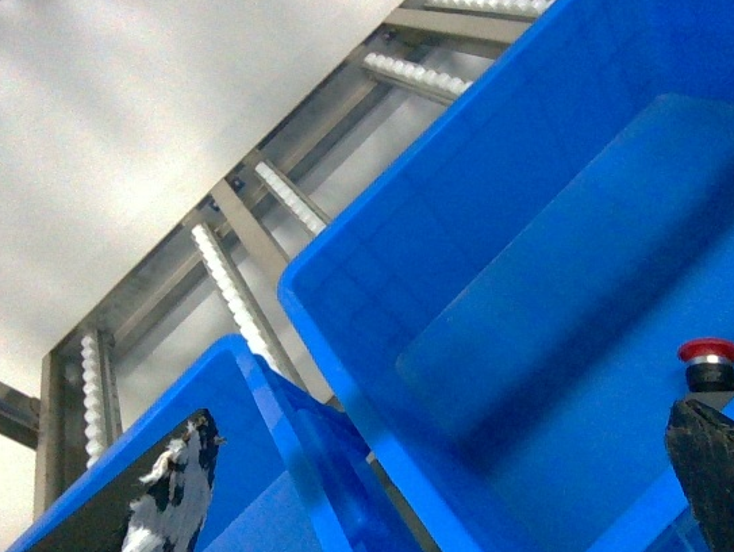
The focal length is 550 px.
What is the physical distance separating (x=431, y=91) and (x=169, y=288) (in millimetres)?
585

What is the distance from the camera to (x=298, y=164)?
1.031 metres

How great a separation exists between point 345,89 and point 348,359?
2.542 ft

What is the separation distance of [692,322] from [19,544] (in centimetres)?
56.2

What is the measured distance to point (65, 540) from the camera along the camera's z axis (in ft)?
0.222

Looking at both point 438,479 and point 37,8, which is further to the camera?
point 37,8

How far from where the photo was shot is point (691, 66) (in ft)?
1.581

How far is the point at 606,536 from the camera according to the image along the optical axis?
199 mm

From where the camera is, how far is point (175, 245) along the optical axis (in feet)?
3.357

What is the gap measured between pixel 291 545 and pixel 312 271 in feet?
0.815

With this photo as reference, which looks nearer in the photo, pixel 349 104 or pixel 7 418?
pixel 7 418

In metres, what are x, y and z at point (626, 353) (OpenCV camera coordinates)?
(0.203, 0.061, 0.412)

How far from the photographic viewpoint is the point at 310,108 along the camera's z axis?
1028 mm

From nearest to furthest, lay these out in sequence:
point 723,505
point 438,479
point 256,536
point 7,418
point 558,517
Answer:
point 723,505
point 438,479
point 558,517
point 256,536
point 7,418

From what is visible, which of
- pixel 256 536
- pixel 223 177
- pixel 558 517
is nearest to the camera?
pixel 558 517

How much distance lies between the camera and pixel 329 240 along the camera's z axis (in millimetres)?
442

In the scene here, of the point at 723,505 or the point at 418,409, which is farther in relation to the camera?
the point at 418,409

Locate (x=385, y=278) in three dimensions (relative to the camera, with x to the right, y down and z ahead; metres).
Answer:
(0.017, 0.002, 0.483)

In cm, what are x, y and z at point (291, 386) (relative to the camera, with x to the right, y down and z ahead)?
(-6.0, 8.8, 43.5)

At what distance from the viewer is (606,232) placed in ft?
1.588

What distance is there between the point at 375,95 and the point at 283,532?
2.609ft

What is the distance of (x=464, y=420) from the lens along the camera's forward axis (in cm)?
45.4

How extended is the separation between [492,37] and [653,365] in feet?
1.887
